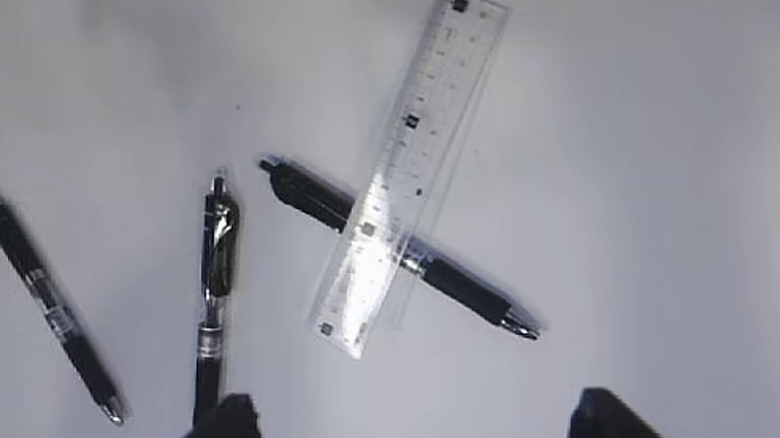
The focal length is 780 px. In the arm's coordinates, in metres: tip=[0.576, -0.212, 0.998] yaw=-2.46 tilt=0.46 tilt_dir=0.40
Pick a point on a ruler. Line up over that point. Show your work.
Ruler: pixel (460, 42)
Where the gripper would land: (627, 171)
Offset right in the image: about -0.070 m
Offset up in the image: about 0.047 m
Image right, in the arm's axes = (cos(yaw), sin(yaw)) = (cos(-2.46), sin(-2.46)) = (-0.777, -0.630)
Image up, in the arm's axes = (-sin(yaw), cos(yaw)) = (0.630, -0.777)
Move = offset right * image right + offset up * image up = -0.070 * (-0.777, -0.630) + 0.047 * (0.630, -0.777) = (0.084, 0.008) m
Target = tip + move = (0.576, -0.212) + (0.084, 0.008) = (0.660, -0.204) m
Length of the move = sqrt(0.084^2 + 0.008^2) = 0.084 m
Lined up before moving (within 0.02 m)? 0.084 >= 0.02, so no
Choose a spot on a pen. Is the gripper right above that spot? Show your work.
Pen: pixel (2, 221)
Where the gripper would land: (627, 171)
Offset right in the image: about -0.329 m
Offset up in the image: about -0.053 m
Image right, in the arm's axes = (cos(yaw), sin(yaw)) = (cos(-2.46), sin(-2.46)) = (-0.777, -0.630)
Image up, in the arm's axes = (-sin(yaw), cos(yaw)) = (0.630, -0.777)
Move = offset right * image right + offset up * image up = -0.329 * (-0.777, -0.630) + (-0.053) * (0.630, -0.777) = (0.222, 0.248) m
Target = tip + move = (0.576, -0.212) + (0.222, 0.248) = (0.798, 0.036) m
Length of the move = sqrt(0.222^2 + 0.248^2) = 0.333 m
Lined up (within 0.02 m)? 0.333 >= 0.02, so no
